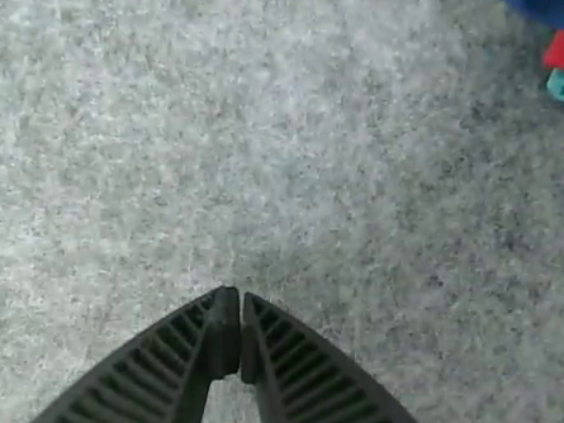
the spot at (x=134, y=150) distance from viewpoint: 143 mm
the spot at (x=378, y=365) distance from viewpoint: 136 mm
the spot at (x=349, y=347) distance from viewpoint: 137 mm
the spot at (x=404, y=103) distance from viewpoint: 142 mm
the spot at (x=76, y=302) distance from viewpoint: 140 mm
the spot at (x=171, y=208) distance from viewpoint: 141 mm
